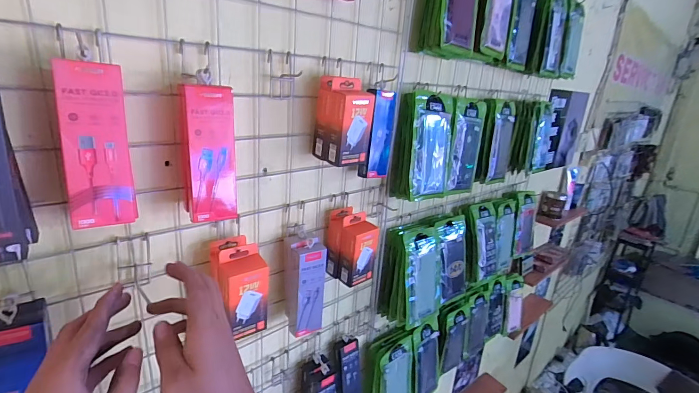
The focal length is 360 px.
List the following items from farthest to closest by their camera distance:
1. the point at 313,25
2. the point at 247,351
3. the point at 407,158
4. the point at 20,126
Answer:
the point at 407,158 > the point at 247,351 > the point at 313,25 > the point at 20,126

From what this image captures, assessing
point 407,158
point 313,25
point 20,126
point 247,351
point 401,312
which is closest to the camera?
point 20,126

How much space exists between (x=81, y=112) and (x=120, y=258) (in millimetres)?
196

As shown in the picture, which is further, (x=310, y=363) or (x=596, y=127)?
(x=596, y=127)

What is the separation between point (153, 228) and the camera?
18.47 inches

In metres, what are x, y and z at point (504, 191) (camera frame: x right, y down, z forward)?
(0.499, -0.017, 1.170)

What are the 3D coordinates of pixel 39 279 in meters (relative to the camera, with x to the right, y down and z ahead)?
(-0.341, 0.091, 0.400)

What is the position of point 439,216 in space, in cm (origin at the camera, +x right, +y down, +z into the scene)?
(22.5, 5.1, 90.9)

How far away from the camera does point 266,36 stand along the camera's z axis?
1.606ft

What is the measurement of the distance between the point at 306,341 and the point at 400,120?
471 millimetres

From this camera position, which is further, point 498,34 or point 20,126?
point 498,34

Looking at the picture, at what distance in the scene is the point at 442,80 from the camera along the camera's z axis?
772 mm

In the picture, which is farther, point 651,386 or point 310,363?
point 651,386

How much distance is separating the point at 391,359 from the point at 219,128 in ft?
2.223

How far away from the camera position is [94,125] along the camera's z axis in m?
0.333

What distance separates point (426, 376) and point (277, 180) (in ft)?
2.289

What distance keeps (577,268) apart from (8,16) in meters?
2.356

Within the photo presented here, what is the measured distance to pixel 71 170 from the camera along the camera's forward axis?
0.326 m

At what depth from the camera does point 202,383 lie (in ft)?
0.892

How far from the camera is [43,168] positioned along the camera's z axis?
375 millimetres

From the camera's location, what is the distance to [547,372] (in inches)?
94.71

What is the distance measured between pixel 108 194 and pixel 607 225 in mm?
2591

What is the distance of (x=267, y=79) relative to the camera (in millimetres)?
507
